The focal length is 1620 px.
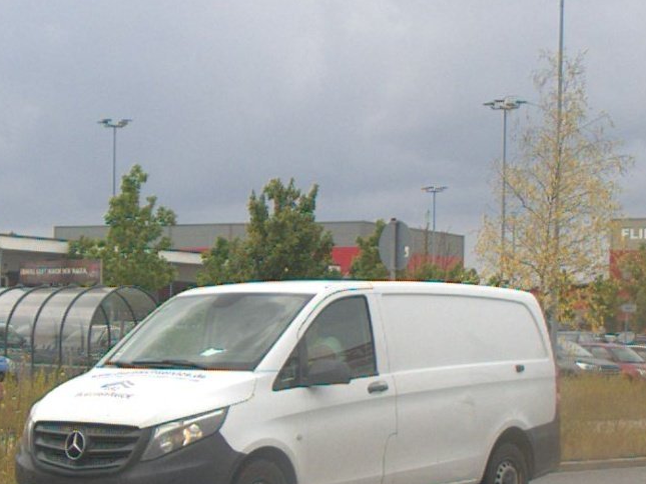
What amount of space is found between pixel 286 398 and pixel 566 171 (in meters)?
23.2

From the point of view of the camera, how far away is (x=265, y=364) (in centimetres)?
1132

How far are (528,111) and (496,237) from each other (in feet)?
8.37

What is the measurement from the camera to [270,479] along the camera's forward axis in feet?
35.7

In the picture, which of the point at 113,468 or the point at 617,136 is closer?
the point at 113,468

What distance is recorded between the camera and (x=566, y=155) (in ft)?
112

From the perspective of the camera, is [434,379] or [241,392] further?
[434,379]

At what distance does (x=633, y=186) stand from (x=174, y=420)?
23390mm

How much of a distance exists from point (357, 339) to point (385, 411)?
853 millimetres

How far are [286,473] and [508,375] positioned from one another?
292cm

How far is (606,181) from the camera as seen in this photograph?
3334cm

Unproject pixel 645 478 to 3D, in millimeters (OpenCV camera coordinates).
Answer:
(3560, 2507, 18318)

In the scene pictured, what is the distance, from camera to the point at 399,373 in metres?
12.2

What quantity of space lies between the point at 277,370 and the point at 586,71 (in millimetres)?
24026

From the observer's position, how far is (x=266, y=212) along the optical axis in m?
36.4

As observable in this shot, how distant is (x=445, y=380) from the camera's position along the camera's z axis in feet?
41.2

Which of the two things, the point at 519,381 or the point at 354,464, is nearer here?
the point at 354,464

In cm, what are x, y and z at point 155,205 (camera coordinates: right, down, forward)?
(-547, -114, 5277)

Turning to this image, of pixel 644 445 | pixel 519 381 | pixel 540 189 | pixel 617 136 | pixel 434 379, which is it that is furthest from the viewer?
pixel 540 189

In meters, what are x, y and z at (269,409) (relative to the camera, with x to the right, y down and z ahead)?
(-0.36, 1.09, 10.97)

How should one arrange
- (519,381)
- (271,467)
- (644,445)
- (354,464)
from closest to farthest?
(271,467) < (354,464) < (519,381) < (644,445)

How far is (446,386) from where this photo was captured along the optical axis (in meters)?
12.6

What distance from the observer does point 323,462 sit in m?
11.4
